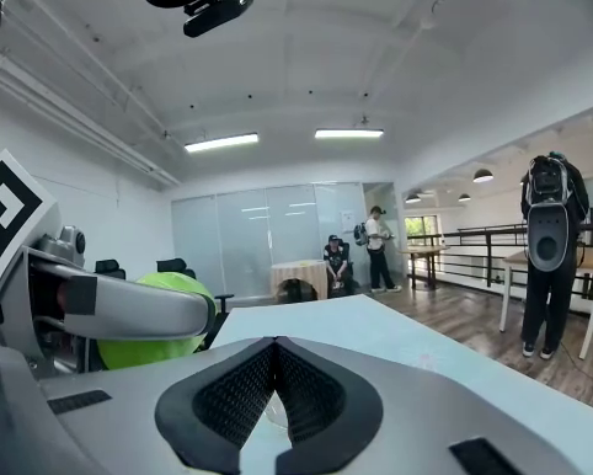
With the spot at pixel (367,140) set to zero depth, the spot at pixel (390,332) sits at -3.37 m.
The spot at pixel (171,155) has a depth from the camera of 3.13 m.
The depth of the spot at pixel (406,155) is 3.63 m.
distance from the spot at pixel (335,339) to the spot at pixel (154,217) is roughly 3.90 m
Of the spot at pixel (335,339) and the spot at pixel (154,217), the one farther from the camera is the spot at pixel (154,217).
